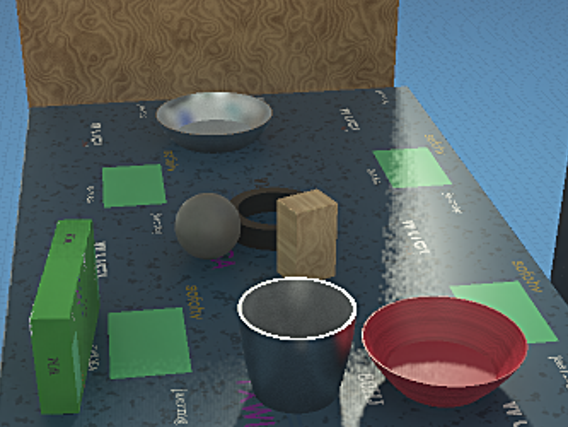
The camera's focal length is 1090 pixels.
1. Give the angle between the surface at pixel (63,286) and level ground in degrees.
0 deg
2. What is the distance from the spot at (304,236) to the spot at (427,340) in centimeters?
15.9 centimetres
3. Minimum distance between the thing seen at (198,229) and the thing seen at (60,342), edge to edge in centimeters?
10.5 centimetres
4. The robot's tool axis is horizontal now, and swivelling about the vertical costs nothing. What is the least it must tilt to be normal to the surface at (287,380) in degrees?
9 deg
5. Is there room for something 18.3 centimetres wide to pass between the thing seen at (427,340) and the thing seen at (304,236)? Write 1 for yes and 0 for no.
0
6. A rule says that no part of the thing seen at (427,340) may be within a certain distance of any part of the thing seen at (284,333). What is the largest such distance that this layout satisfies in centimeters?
1.1 centimetres
